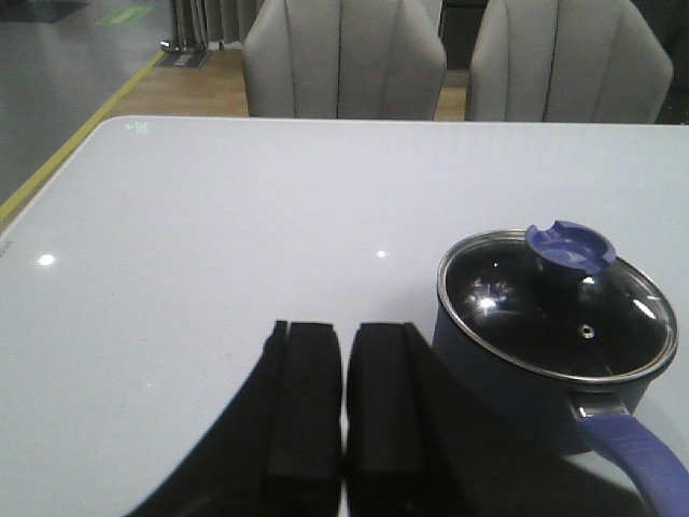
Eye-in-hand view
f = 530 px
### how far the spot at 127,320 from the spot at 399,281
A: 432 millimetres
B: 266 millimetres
B: 266 millimetres

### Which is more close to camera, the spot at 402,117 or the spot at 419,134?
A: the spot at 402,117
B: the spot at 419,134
B: the spot at 419,134

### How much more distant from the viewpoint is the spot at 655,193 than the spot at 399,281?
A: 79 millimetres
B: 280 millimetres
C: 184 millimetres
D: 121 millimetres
C: 184 millimetres

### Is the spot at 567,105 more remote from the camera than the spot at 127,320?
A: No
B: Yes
B: Yes

